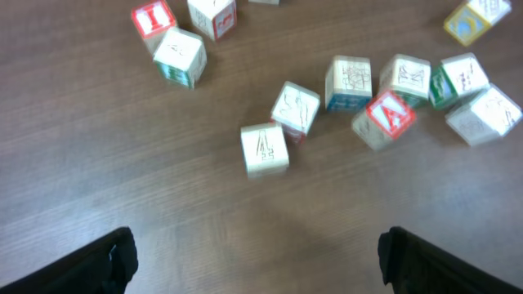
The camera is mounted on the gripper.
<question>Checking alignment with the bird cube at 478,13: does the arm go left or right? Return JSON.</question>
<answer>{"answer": "right"}</answer>
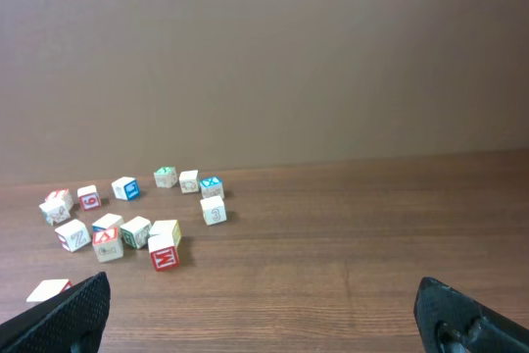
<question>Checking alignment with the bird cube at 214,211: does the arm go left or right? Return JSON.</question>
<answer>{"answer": "left"}</answer>
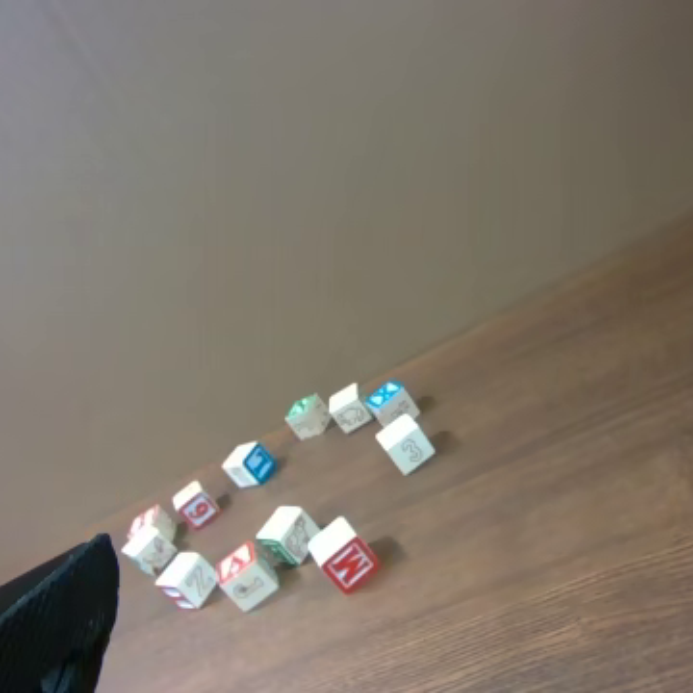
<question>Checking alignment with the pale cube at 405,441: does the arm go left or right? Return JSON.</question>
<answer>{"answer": "left"}</answer>
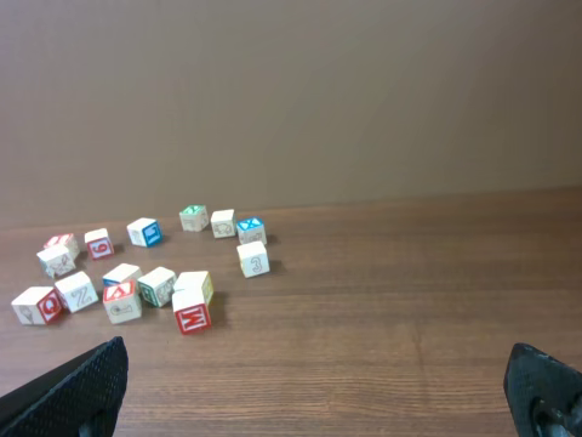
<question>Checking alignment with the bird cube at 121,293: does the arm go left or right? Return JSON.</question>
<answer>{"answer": "left"}</answer>
